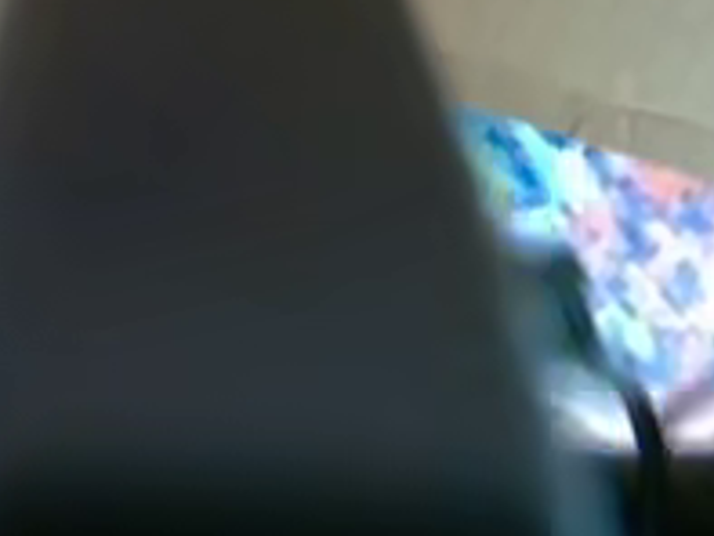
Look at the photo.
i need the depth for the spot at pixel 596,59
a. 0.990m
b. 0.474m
a. 0.990m
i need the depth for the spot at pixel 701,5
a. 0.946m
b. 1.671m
a. 0.946m
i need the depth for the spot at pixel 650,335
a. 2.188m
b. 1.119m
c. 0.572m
b. 1.119m
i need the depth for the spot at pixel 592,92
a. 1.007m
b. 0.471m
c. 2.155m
a. 1.007m
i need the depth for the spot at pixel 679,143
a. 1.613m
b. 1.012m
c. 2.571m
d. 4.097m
b. 1.012m
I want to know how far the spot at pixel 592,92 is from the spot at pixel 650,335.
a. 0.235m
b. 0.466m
a. 0.235m
